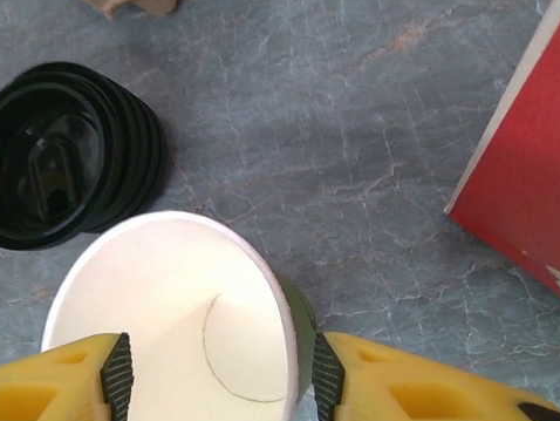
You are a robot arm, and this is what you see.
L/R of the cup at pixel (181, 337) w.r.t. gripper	left
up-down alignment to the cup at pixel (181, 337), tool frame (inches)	3.7 down
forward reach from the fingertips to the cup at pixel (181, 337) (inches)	3.9
